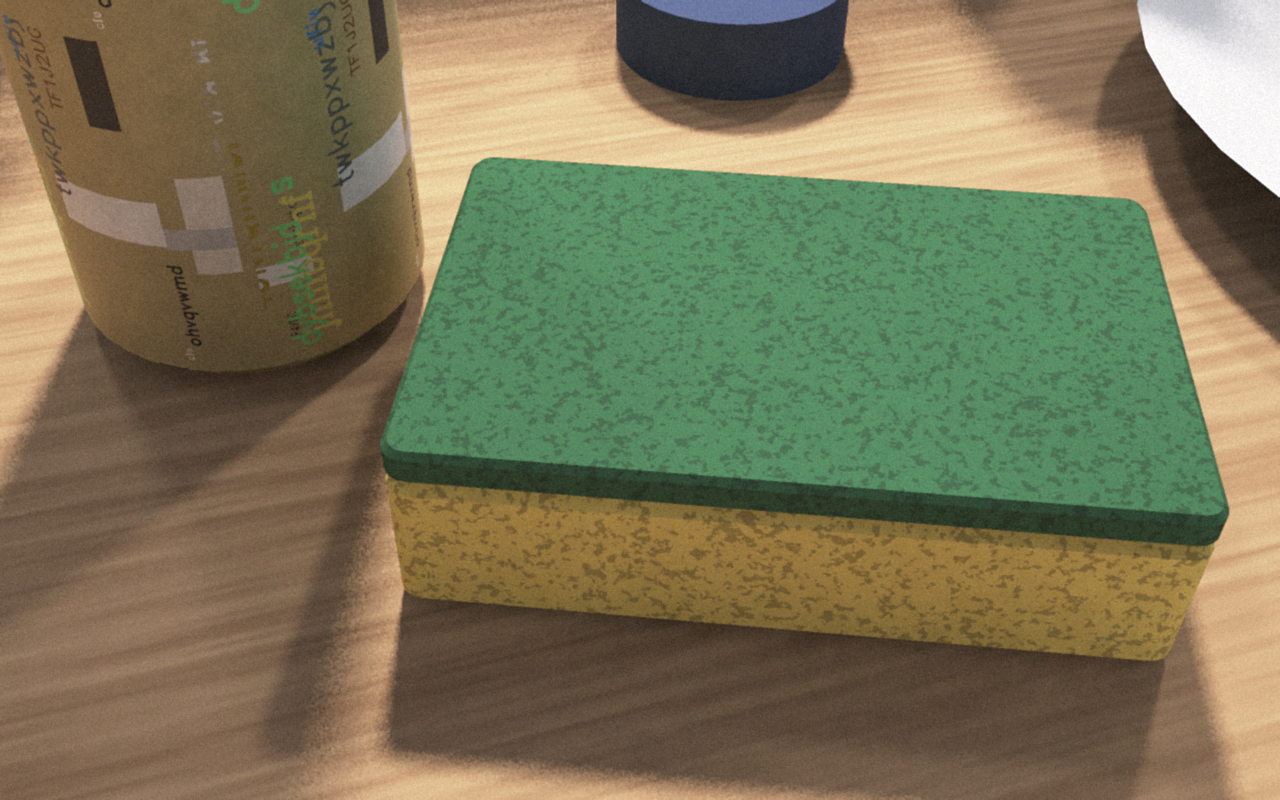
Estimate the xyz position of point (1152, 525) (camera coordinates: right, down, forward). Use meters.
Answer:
(0.067, 0.016, 0.185)

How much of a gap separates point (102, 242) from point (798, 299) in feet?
0.37

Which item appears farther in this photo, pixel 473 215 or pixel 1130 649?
pixel 473 215

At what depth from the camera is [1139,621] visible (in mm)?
198

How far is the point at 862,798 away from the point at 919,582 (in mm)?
31

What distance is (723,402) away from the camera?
0.652ft

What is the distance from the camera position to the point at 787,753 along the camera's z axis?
0.19m

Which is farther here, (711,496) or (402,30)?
(402,30)

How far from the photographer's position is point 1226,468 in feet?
0.77

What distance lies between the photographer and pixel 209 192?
0.22 m

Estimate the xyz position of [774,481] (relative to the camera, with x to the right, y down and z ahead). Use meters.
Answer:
(0.018, 0.011, 0.188)

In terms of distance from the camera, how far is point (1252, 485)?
233 millimetres

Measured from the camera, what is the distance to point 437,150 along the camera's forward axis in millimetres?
303

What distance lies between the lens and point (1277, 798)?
0.19 metres

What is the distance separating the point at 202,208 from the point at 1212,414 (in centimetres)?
17.3

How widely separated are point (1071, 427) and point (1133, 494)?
14 millimetres

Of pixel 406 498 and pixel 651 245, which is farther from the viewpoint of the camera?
pixel 651 245
